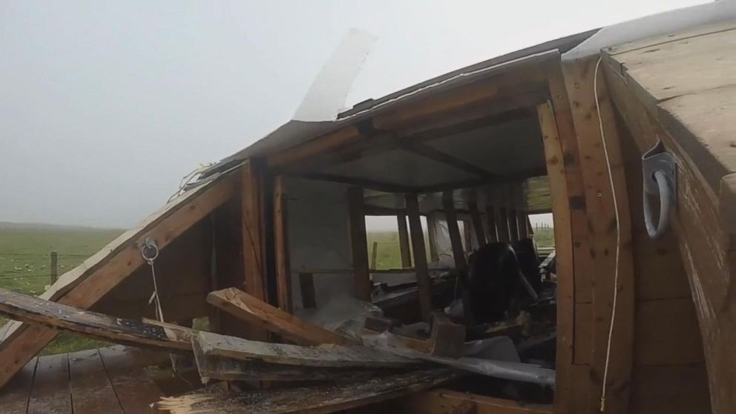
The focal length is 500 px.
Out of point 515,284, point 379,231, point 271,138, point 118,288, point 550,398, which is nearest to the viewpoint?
point 550,398

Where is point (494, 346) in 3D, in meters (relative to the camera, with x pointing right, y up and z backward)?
(0.74, -0.82, -2.96)

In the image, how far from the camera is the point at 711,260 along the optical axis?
2.10ft

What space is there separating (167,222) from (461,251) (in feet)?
13.0

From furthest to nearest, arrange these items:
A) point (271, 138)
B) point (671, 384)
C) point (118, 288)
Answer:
point (118, 288), point (271, 138), point (671, 384)

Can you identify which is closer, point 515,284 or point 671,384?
point 671,384

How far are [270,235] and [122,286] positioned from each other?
4.01 ft

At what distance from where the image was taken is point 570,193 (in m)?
1.97

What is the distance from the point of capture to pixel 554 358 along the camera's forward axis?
3.27 meters

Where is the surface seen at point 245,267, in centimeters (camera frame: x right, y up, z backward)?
(-89, -44, -365)

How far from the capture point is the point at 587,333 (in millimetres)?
1963

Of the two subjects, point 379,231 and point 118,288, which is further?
point 379,231

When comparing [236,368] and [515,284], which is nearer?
[236,368]

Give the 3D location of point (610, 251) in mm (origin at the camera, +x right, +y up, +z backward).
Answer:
(895, -163, -1856)

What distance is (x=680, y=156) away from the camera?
775 mm

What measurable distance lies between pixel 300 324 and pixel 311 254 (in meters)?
1.56

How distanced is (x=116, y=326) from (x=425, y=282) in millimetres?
3005

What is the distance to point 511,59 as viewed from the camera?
2.07 meters

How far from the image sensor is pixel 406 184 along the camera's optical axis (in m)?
5.52

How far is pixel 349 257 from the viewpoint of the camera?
4.71 metres

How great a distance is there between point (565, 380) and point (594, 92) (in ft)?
3.71

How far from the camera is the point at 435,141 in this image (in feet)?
11.2

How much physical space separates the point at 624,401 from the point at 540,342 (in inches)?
56.6
